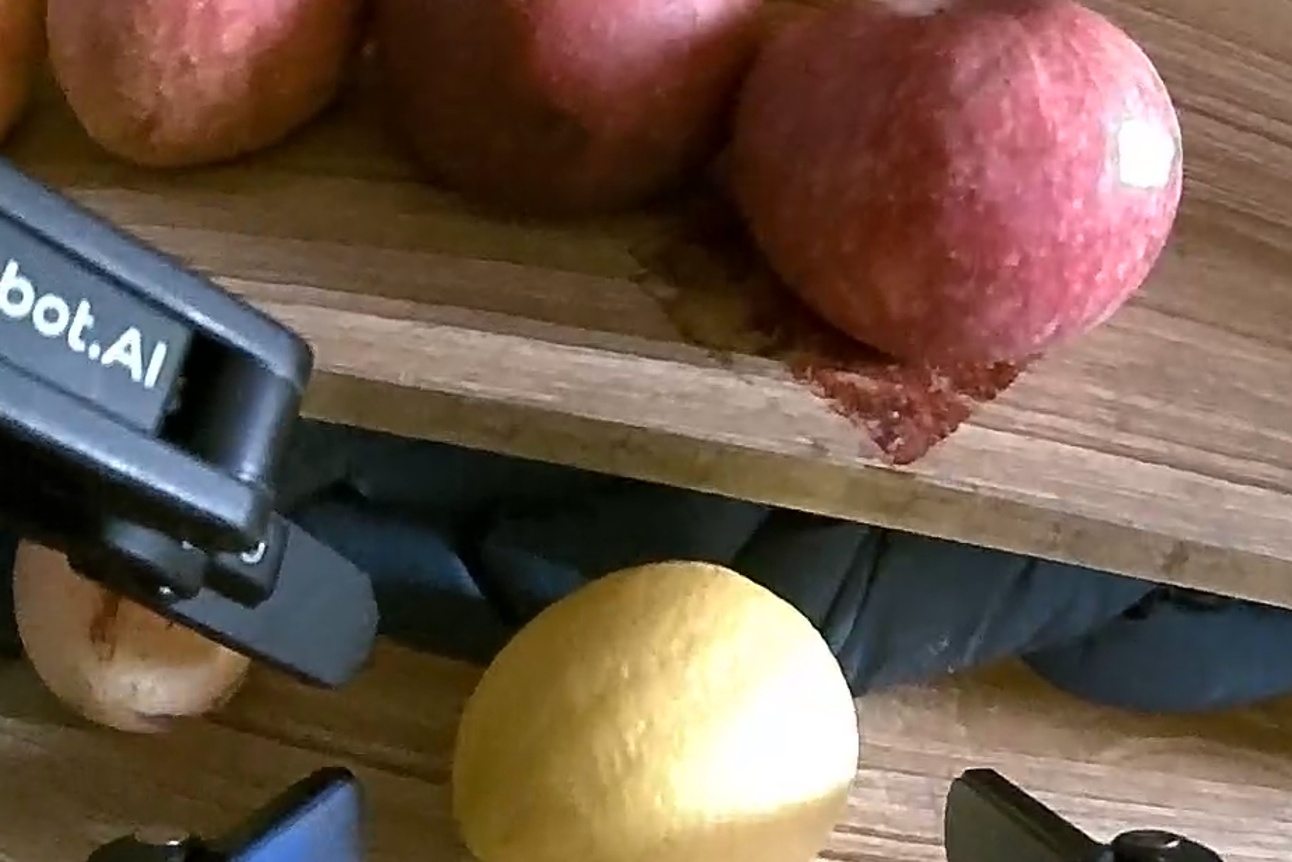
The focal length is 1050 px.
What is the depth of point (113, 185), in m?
0.178
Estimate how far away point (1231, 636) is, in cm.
18.5
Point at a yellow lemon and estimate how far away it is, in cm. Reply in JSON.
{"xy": [659, 747], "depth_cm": 13.9}
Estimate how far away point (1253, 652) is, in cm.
18.8
